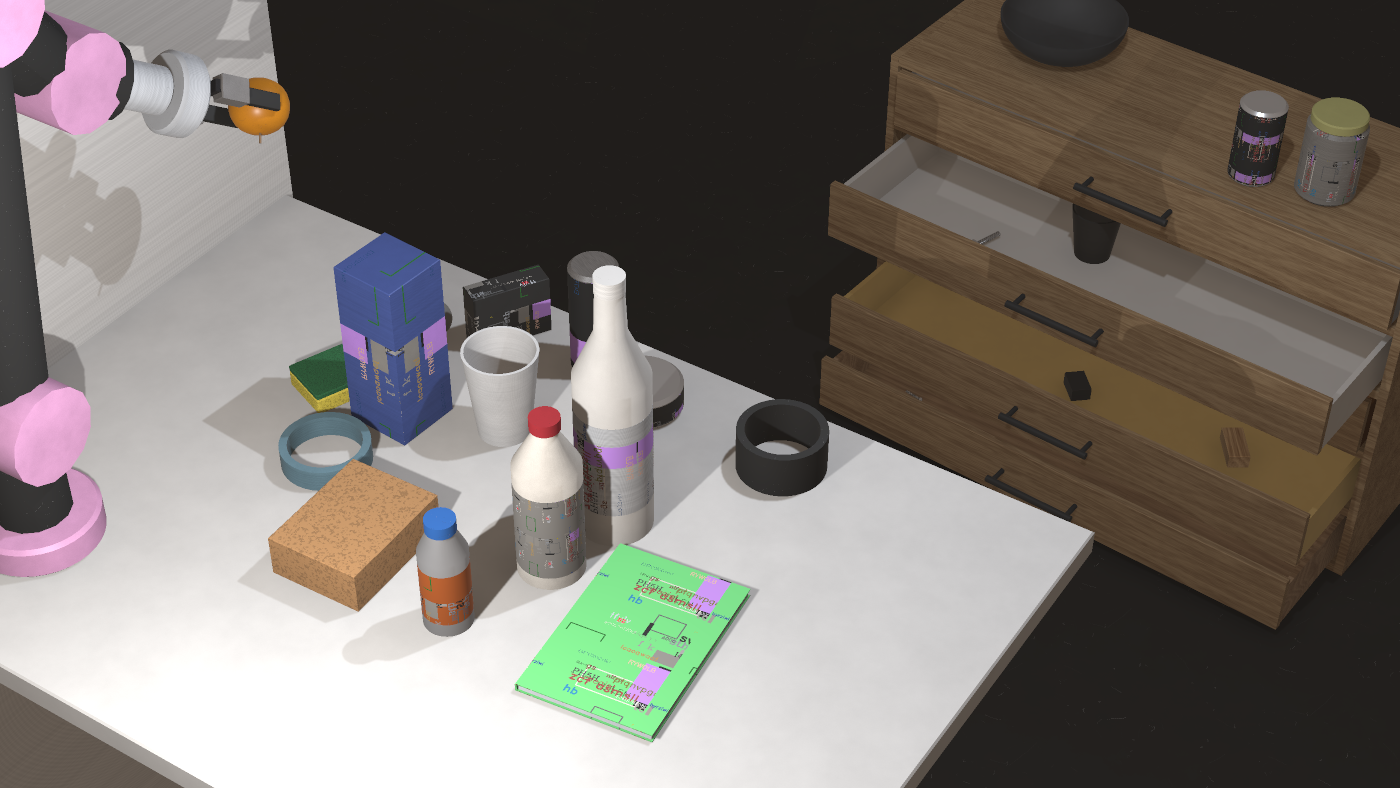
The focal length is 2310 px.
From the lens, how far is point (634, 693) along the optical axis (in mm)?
2081

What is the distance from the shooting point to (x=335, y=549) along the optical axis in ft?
7.111

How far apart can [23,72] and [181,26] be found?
1.343 ft

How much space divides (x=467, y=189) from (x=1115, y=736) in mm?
1649

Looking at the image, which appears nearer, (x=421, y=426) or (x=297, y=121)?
(x=421, y=426)

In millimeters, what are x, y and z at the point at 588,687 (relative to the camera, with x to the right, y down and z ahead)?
(-101, 265, 2087)

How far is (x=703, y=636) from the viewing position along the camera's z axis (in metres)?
2.136

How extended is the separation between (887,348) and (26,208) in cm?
180.1

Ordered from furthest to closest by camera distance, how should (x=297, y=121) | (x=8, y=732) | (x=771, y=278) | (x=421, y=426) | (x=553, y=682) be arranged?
1. (x=297, y=121)
2. (x=771, y=278)
3. (x=8, y=732)
4. (x=421, y=426)
5. (x=553, y=682)

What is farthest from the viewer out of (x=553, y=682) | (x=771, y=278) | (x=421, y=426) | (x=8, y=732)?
(x=771, y=278)

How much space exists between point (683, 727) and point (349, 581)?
1.133 ft

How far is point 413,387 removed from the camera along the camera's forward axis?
2.320 metres

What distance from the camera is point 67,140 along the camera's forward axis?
2.339 metres

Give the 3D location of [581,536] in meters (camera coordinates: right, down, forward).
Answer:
(-0.112, 0.134, 2.176)

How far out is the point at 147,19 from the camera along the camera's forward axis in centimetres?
237.6

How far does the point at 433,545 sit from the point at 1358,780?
1.617m

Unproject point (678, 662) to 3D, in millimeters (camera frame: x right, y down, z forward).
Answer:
(-20, 245, 2111)

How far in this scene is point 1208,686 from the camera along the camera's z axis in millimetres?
3291

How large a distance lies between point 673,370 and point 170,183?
593mm

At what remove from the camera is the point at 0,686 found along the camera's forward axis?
256.3 cm

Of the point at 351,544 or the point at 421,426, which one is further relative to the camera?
the point at 421,426

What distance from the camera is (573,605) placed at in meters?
2.167

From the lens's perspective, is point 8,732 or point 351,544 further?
point 8,732
